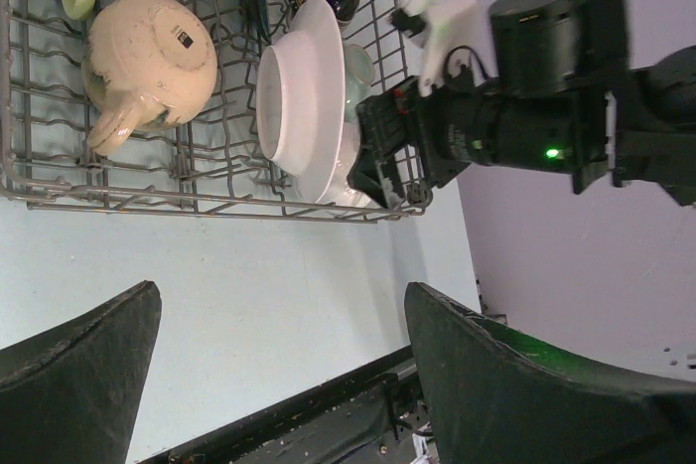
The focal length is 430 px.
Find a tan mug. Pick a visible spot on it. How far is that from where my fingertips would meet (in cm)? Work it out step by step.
Where the fingertips would meet: at (278, 290), depth ≈ 14.9 cm
Tan mug: at (150, 60), depth ≈ 30.3 cm
Forward = object depth − fingertip depth = 30.3 − 14.9 = 15.4 cm
Right of the fingertips ≈ -9.4 cm
Down from the fingertips ≈ -14.6 cm
Total distance = √(forward² + right² + down²) = √(15.4² + (-9.4)² + (-14.6)²) = 23.2 cm
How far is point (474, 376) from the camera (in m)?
0.094
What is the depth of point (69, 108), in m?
0.349
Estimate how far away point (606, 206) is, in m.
0.694
